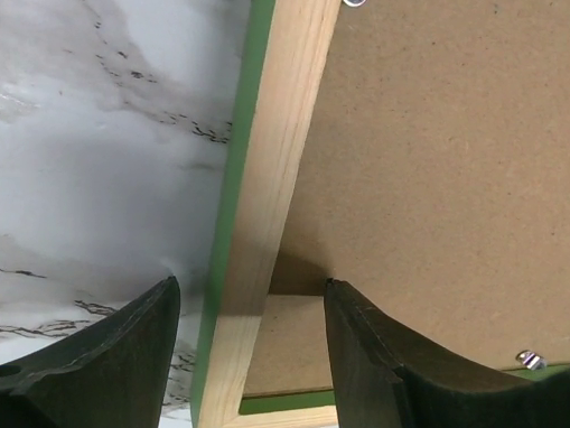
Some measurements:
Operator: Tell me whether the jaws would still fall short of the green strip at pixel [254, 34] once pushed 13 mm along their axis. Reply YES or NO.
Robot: YES
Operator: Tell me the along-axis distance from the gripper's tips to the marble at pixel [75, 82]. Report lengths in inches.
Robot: 0.7 in
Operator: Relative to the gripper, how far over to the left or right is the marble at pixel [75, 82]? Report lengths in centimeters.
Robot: left 4.3 cm
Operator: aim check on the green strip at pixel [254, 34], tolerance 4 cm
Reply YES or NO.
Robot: NO
